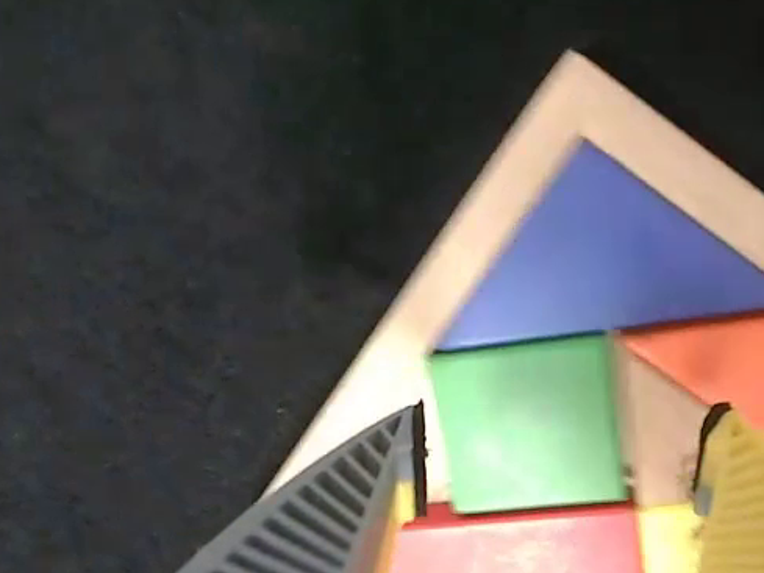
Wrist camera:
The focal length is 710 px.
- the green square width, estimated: 3 cm
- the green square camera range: 14 cm
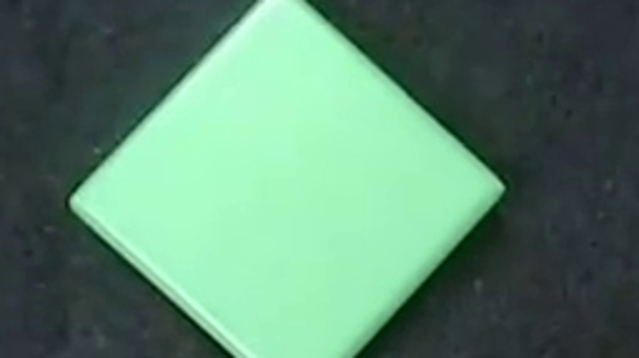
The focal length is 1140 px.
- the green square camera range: 13 cm
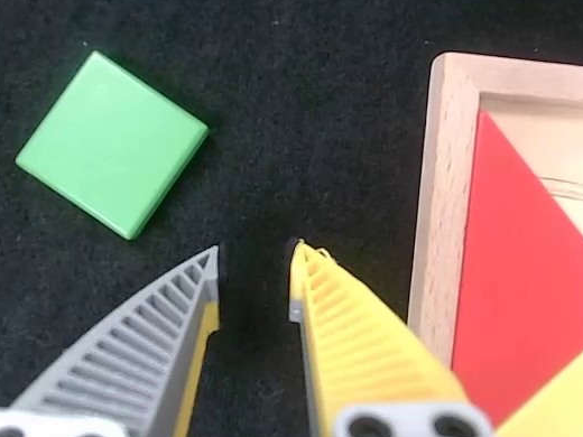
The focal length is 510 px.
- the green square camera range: 13 cm
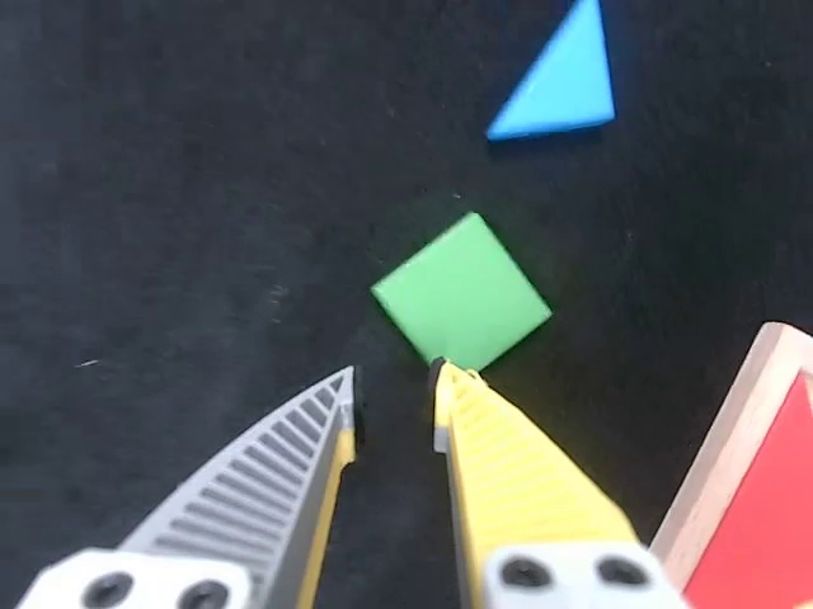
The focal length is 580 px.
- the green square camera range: 15 cm
